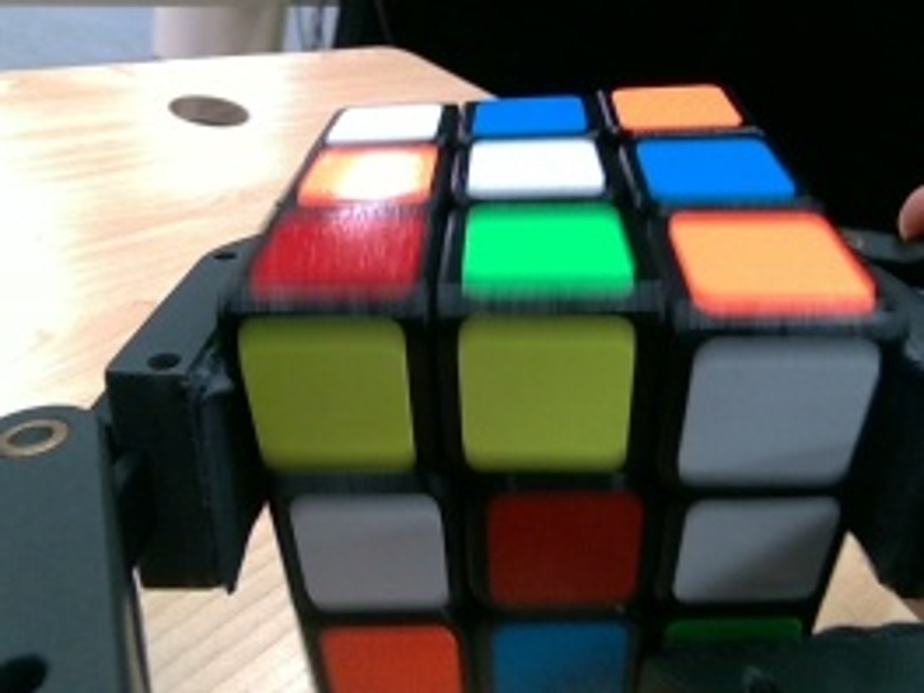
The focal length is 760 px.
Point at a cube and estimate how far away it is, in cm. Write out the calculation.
Location: (547, 253)
Edge pixels: (252, 416), (883, 368)
Size in pixels = √((883 - 252)² + (416 - 368)²) = 633 px
Physical size ≈ 5.7 cm
Distance from the camera = focal length · physical size / size in pixels = 760 · 5.7 / 633 = 6.8 cm
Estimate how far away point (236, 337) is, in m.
0.069
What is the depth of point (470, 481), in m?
0.074
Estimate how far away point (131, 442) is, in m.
0.071
